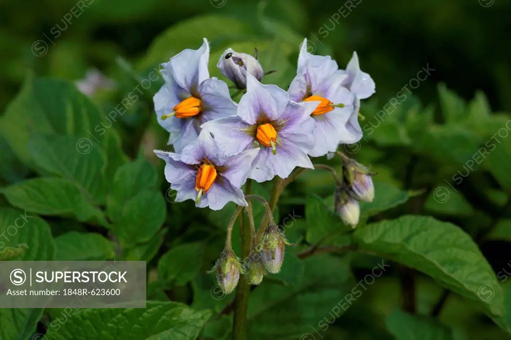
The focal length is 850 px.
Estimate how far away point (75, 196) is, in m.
0.277
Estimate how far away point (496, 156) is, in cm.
31.3
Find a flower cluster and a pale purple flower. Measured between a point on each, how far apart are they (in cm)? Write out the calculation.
Flower cluster: pixel (258, 138), depth ≈ 22.7 cm
Pale purple flower: pixel (331, 98), depth ≈ 24.1 cm
Offset across the image ≈ 2.4 cm
Depth offset = 24.1 - 22.7 = 1.4 cm
Total distance = √(offset across the image² + depth offset²) = √(2.4² + 1.4²) = 2.8 cm
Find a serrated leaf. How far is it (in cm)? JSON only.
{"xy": [134, 323], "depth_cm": 23.2}
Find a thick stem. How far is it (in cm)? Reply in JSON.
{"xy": [243, 281], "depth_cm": 24.7}
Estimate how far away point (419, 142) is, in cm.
32.2
